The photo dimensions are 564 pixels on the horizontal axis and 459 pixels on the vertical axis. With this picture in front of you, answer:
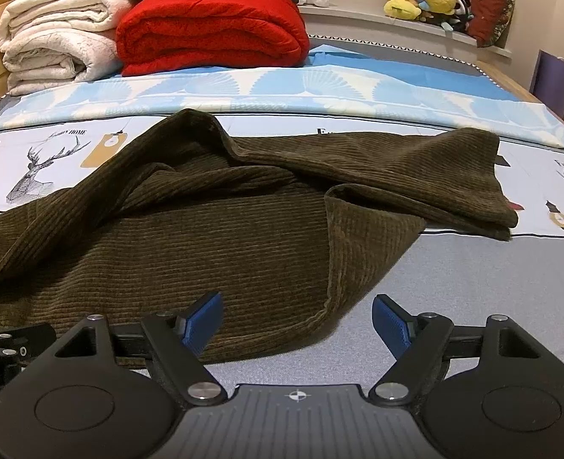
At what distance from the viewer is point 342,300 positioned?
0.931ft

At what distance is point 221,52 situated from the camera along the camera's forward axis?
0.763 metres

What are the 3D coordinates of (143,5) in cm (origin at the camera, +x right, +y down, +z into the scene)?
(-38.1, -58.9, 63.9)

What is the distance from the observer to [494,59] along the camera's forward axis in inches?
43.64

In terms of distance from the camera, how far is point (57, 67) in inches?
27.55

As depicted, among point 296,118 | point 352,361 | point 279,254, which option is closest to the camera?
point 352,361

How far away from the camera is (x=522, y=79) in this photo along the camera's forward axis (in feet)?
3.465

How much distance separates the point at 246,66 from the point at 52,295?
753 millimetres

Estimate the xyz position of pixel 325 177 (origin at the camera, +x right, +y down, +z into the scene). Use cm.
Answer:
(5.3, -6.4, 38.8)

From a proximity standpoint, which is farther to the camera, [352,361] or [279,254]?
[279,254]

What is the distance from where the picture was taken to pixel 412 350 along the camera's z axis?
72 mm

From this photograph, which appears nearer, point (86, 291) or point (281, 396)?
point (281, 396)

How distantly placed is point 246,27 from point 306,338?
0.748 m

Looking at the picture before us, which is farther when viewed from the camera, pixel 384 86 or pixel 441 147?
pixel 384 86

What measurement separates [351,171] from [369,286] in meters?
0.155

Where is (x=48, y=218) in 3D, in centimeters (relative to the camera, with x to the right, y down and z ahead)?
(-24.0, -1.1, 26.4)

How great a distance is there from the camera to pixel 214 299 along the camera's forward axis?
0.118 m

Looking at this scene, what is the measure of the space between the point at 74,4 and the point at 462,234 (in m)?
1.141

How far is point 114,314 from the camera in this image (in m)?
0.247

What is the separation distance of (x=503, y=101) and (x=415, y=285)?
34.09 inches

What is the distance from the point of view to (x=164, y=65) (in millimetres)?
767

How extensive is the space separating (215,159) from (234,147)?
33 mm

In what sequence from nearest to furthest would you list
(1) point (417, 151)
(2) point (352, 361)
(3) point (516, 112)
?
(2) point (352, 361) → (1) point (417, 151) → (3) point (516, 112)
